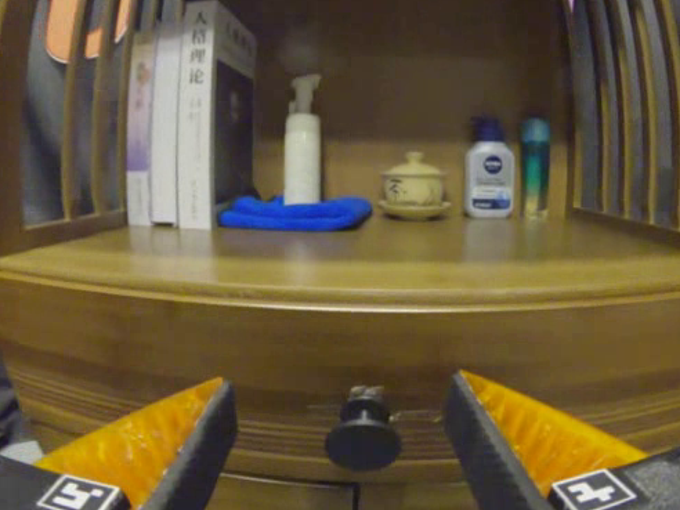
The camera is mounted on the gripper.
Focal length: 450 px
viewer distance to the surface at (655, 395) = 223 millimetres.
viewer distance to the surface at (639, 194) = 375 millimetres.
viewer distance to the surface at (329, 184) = 570 millimetres.
